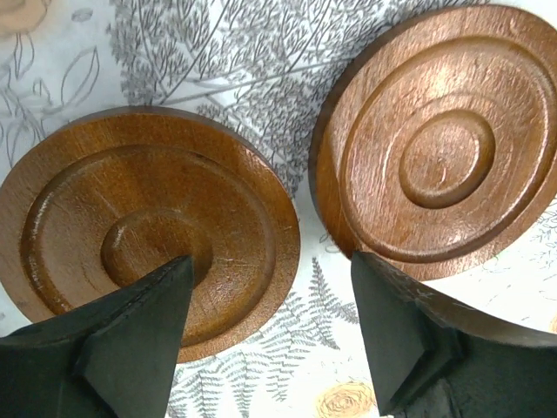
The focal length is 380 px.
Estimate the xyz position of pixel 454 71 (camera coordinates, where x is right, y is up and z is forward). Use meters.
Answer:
(0.062, 0.048, 0.131)

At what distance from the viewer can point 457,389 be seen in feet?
0.228

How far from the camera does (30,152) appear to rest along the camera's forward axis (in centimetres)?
11.9

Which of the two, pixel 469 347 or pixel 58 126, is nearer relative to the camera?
pixel 469 347

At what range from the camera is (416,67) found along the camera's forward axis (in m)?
0.127

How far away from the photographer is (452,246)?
165 mm

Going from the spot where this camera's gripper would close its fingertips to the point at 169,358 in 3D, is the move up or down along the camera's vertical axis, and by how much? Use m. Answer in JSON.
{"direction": "down", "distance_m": 0.025}

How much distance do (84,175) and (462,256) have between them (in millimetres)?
156

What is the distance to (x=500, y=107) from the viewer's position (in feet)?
0.459

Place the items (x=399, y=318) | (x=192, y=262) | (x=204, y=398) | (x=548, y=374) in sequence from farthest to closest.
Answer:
(x=204, y=398), (x=192, y=262), (x=399, y=318), (x=548, y=374)

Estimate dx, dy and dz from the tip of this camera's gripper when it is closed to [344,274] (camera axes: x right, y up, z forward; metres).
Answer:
(0.032, -0.010, 0.024)

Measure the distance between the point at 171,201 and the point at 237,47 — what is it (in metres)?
0.057

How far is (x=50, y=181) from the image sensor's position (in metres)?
0.125

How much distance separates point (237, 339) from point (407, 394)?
8.5 centimetres

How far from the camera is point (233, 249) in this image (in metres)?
0.146

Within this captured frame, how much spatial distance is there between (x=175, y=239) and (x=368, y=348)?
0.263 ft

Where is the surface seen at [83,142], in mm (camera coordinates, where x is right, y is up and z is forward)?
(-63, 21, 120)

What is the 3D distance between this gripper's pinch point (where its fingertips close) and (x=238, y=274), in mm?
15

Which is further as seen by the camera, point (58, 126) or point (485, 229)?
point (485, 229)

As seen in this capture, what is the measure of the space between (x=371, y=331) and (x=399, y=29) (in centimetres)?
10.0

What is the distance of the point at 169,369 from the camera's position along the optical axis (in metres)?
0.114

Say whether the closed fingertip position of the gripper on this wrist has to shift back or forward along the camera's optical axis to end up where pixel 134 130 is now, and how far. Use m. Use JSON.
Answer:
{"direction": "back", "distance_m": 0.028}

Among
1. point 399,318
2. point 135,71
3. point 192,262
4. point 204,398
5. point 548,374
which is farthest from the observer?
point 204,398

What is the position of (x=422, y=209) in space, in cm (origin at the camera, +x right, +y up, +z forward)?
(6.0, 0.0, 15.5)

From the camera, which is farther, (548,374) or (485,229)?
(485,229)

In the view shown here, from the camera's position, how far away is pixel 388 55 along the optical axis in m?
0.123

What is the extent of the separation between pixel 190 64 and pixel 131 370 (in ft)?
0.302
